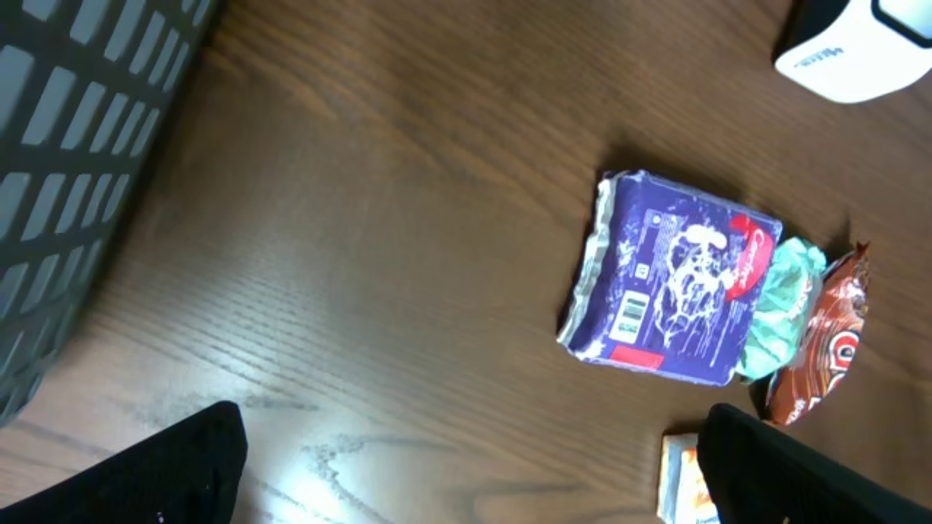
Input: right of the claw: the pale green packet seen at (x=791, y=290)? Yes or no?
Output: yes
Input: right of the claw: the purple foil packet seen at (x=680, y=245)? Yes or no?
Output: yes
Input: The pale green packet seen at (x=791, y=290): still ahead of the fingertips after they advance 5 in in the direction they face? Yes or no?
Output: yes
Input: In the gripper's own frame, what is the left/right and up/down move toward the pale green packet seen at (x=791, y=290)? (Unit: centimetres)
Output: right by 24.0 cm and down by 10.0 cm
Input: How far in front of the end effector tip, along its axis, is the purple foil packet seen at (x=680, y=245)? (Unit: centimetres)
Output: about 20.5 cm
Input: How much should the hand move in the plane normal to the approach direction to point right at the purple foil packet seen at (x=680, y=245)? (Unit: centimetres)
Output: right by 13.5 cm and down by 5.0 cm
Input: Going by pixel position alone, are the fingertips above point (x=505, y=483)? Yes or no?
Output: yes
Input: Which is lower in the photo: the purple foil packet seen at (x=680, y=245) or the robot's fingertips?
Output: the robot's fingertips
